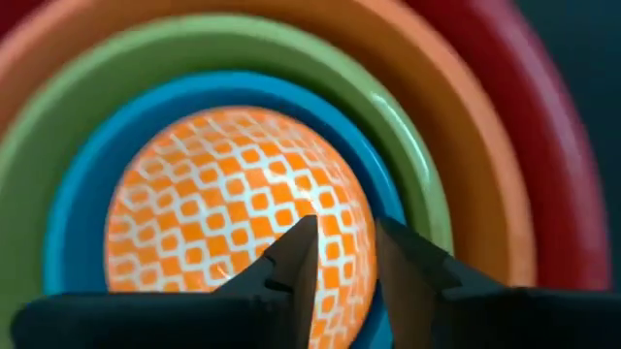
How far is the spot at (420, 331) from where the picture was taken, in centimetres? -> It's 6.8 centimetres away.
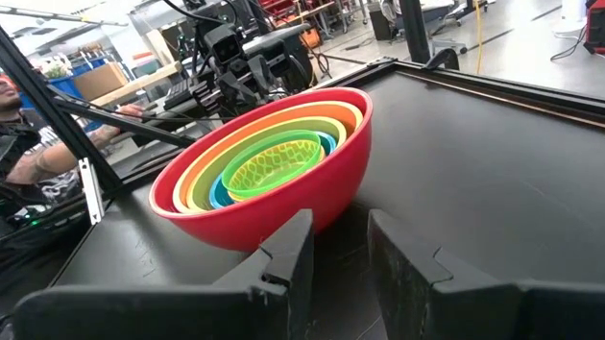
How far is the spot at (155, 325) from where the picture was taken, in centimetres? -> It's 3.6 centimetres away.
